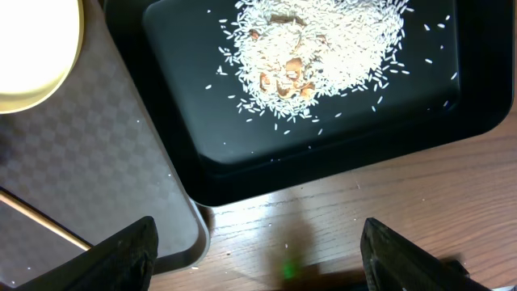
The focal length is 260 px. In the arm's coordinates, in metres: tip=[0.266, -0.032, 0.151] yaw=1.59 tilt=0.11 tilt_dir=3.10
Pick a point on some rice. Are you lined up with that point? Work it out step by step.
Rice: pixel (336, 35)
Spot straight below the gripper: (255, 127)
Gap right in the picture ≈ 0.067 m
Gap up in the picture ≈ 0.082 m
Picture right, in the arm's axes = (cos(yaw), sin(yaw)) = (cos(1.59), sin(1.59)) = (-0.019, 1.000)
Picture up, in the arm's axes = (-sin(yaw), cos(yaw)) = (-1.000, -0.019)
Move = gap right * picture right + gap up * picture up = 0.067 * (-0.019, 1.000) + 0.082 * (-1.000, -0.019) = (-0.083, 0.065) m
Target = tip + move = (0.266, -0.032) + (-0.083, 0.065) = (0.183, 0.033) m
Distance to move = sqrt((-0.083)^2 + 0.065^2) = 0.105 m
Lined up (within 0.02 m)? 0.105 >= 0.02, so no
